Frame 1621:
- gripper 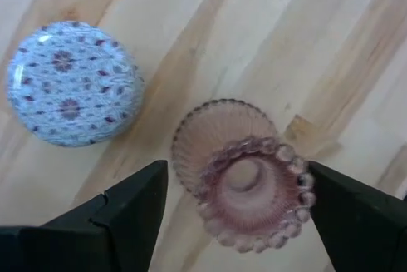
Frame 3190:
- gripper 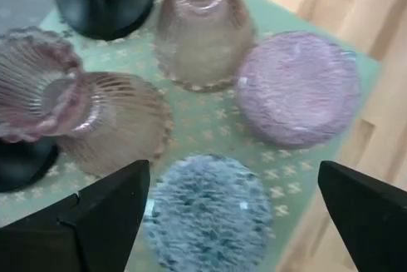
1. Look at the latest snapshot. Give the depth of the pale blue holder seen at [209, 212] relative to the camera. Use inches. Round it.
5 inches
